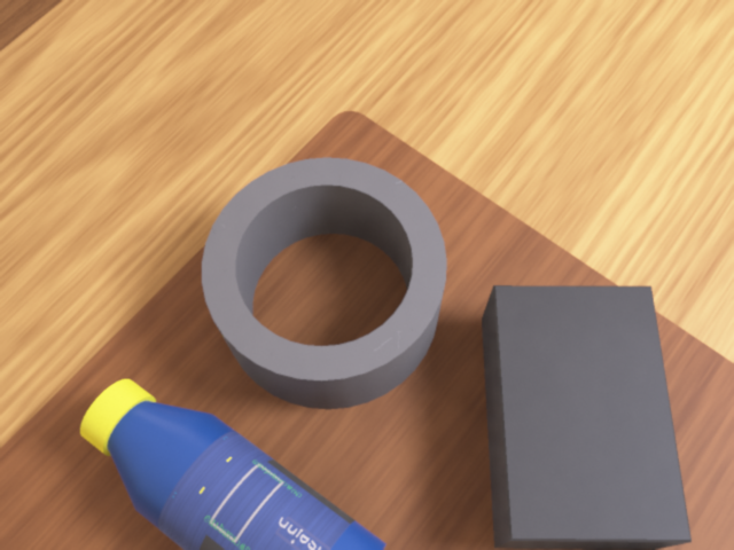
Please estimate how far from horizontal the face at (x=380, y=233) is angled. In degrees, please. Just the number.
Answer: 90
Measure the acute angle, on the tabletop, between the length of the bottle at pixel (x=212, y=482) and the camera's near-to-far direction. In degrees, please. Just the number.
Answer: 53
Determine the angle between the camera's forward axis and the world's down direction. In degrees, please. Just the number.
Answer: 24
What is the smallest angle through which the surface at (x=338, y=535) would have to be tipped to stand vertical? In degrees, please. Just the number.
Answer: 51
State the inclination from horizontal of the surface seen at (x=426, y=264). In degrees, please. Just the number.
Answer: 0
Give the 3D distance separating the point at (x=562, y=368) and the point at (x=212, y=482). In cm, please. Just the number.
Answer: 14.6
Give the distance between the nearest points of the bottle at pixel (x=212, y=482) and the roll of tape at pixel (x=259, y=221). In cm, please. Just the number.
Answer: 2.4
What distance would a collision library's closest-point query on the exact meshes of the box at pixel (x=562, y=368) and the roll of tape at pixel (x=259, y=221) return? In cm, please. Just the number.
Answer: 2.1
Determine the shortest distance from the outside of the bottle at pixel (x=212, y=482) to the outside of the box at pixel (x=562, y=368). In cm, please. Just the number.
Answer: 4.6
